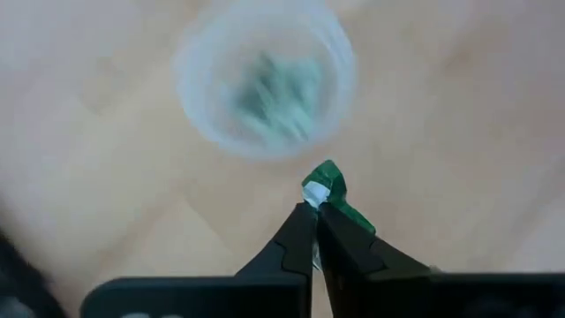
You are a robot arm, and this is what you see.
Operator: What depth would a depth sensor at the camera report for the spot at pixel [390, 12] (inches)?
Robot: 8.8 in.
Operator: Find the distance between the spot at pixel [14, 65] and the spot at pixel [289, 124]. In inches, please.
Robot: 9.3 in.
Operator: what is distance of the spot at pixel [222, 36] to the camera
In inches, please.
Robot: 9.0 in.
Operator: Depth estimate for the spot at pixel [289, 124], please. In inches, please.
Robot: 8.4 in.
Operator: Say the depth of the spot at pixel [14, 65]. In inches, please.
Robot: 9.3 in.
